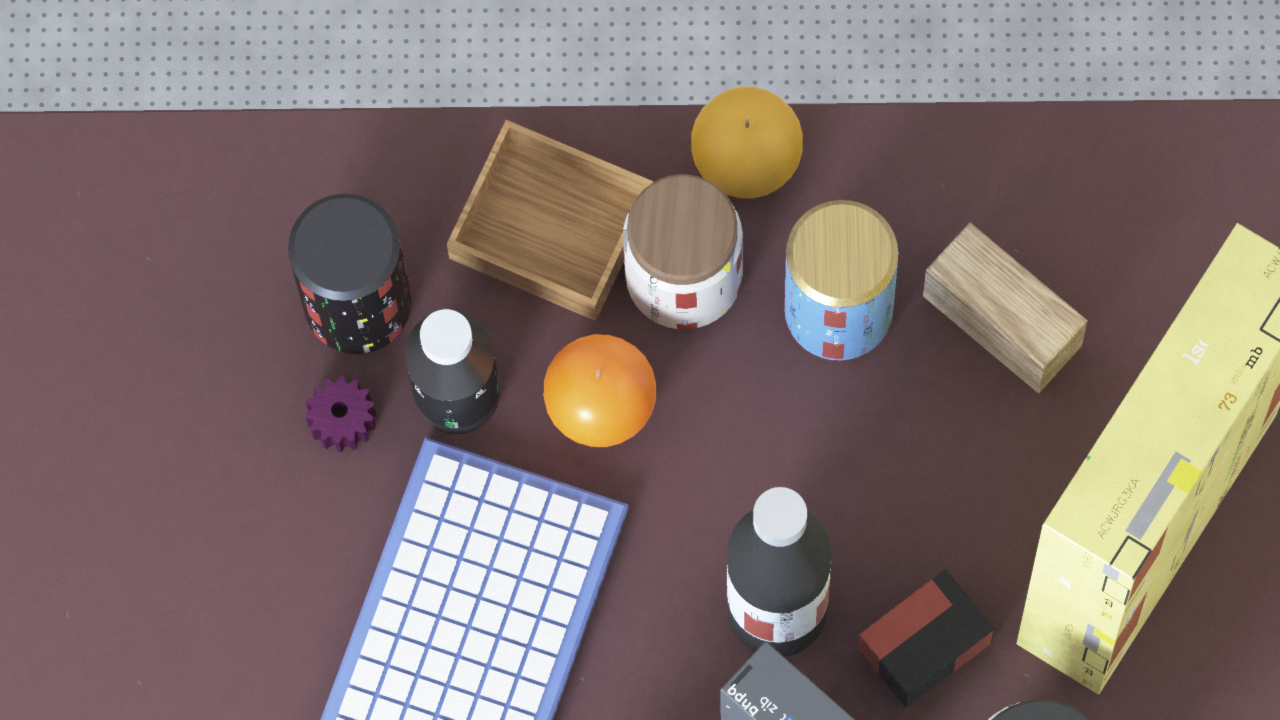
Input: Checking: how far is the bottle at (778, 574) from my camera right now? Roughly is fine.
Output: About 10ft.
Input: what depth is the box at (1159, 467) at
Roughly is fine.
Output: About 9ft.
